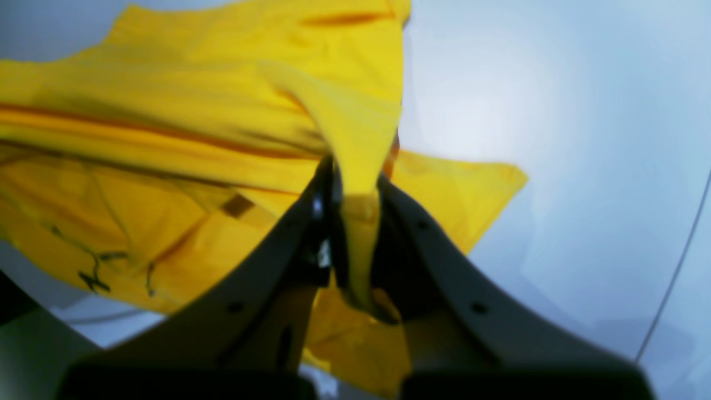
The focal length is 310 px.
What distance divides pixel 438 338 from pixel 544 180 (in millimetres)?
133

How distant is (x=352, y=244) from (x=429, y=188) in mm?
90

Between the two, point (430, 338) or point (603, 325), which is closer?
point (430, 338)

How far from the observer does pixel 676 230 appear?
5.88 inches

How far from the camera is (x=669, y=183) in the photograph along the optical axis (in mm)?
148

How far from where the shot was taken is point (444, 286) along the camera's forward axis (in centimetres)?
6.2

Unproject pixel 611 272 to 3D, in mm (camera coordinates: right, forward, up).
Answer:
(133, 158, -38)

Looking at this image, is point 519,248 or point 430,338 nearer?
point 430,338

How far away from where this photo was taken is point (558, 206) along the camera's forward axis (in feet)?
0.529

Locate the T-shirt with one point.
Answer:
(194, 111)

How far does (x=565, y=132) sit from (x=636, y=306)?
3.87 inches

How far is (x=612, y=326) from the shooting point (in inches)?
6.30

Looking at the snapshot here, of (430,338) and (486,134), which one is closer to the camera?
(430,338)

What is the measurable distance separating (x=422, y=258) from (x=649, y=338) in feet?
0.567

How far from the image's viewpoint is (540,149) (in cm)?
16.1

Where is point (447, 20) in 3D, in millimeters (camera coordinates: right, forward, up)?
(50, 168, 99)

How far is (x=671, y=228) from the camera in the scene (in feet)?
0.491

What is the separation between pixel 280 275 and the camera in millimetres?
66
